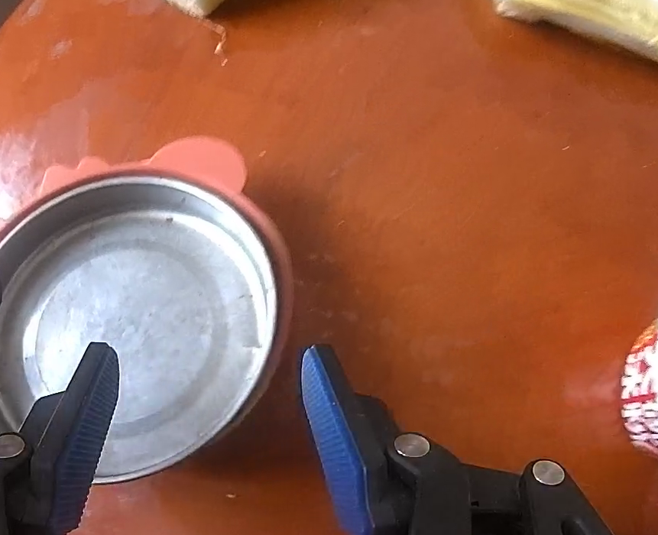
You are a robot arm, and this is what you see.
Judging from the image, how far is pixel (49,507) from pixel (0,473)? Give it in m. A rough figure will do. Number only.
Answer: 0.01
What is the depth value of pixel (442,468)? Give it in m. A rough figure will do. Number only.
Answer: 0.08
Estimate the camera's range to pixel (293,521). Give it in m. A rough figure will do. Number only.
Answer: 0.19
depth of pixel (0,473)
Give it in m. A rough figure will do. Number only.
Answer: 0.06
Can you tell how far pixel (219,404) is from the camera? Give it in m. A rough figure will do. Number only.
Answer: 0.17
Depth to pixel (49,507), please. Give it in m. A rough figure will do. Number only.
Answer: 0.06
